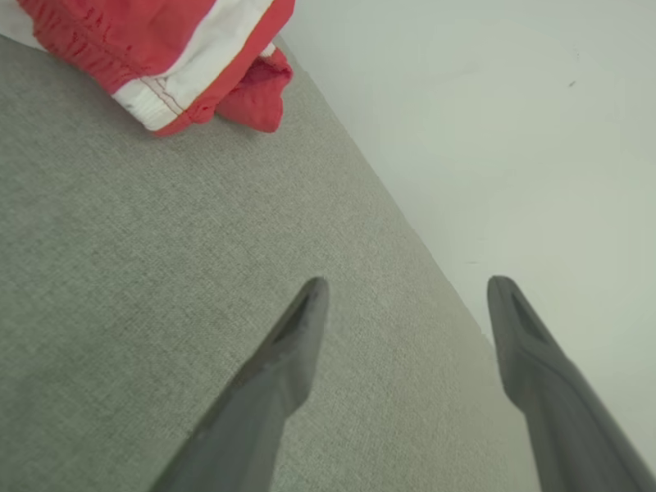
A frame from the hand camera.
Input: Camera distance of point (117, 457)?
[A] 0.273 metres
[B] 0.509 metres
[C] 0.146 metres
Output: [C] 0.146 metres
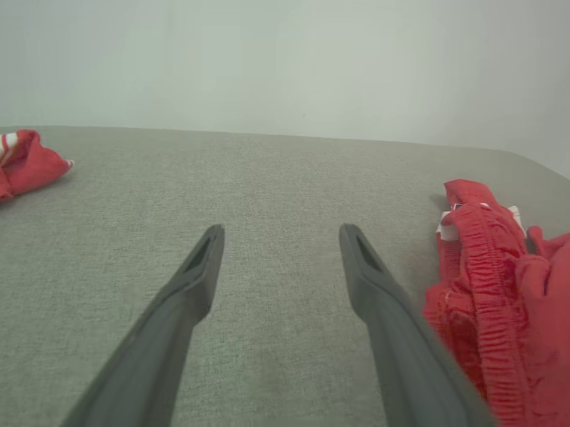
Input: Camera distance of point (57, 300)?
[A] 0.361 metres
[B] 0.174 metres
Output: [B] 0.174 metres
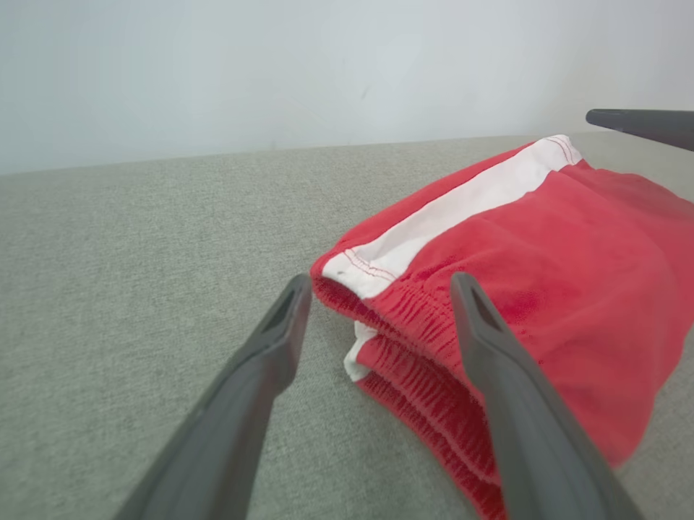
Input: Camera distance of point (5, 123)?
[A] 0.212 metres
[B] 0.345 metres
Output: [B] 0.345 metres
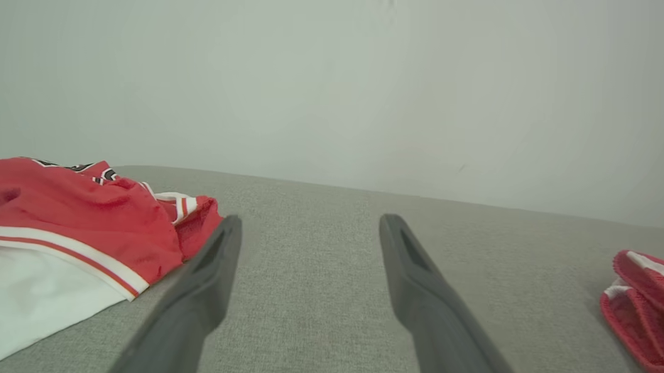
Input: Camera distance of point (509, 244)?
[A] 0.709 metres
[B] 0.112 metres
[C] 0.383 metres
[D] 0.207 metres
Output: [C] 0.383 metres
